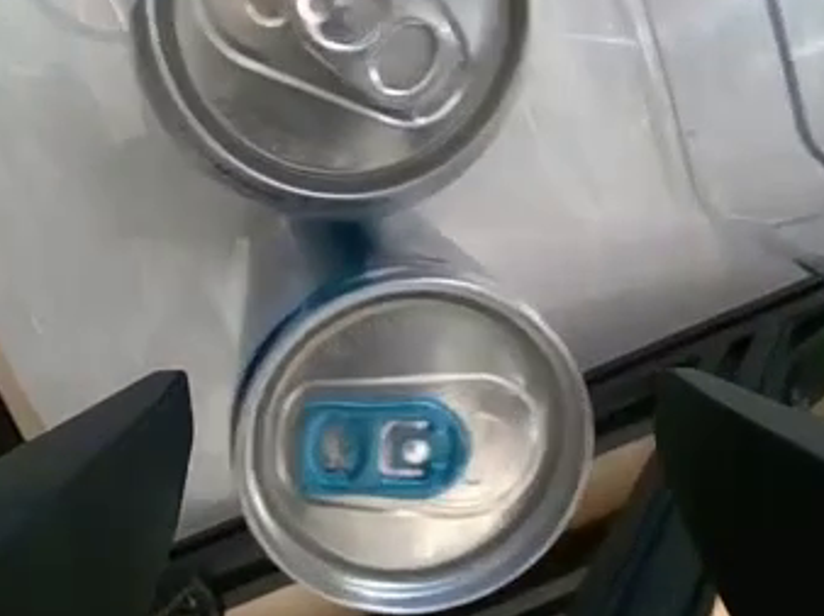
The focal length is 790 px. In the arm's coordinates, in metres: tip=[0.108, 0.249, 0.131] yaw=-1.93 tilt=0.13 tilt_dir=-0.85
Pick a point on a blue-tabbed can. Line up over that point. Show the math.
Blue-tabbed can: pixel (405, 439)
Where the gripper would land: (417, 369)
Gap right in the picture: about -0.002 m
Gap up in the picture: about -0.010 m
Picture right, in the arm's axes = (cos(yaw), sin(yaw)) = (cos(-1.93), sin(-1.93)) = (-0.352, -0.936)
Picture up, in the arm's axes = (-sin(yaw), cos(yaw)) = (0.936, -0.352)
Move = gap right * picture right + gap up * picture up = -0.002 * (-0.352, -0.936) + (-0.010) * (0.936, -0.352) = (-0.009, 0.005) m
New position = tip + move = (0.108, 0.249) + (-0.009, 0.005) = (0.099, 0.254) m
Length of the move = sqrt((-0.009)^2 + 0.005^2) = 0.010 m
Lined up before the move (within 0.02 m)? 0.010 < 0.02, so yes
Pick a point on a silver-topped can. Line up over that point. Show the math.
Silver-topped can: pixel (332, 8)
Where the gripper would land: (417, 369)
Gap right in the picture: about -0.012 m
Gap up in the picture: about 0.053 m
Picture right, in the arm's axes = (cos(yaw), sin(yaw)) = (cos(-1.93), sin(-1.93)) = (-0.352, -0.936)
Picture up, in the arm's axes = (-sin(yaw), cos(yaw)) = (0.936, -0.352)
Move = gap right * picture right + gap up * picture up = -0.012 * (-0.352, -0.936) + 0.053 * (0.936, -0.352) = (0.054, -0.007) m
New position = tip + move = (0.108, 0.249) + (0.054, -0.007) = (0.162, 0.242) m
Length of the move = sqrt(0.054^2 + (-0.007)^2) = 0.054 m
Lined up before the move (within 0.02 m)? 0.054 >= 0.02, so no
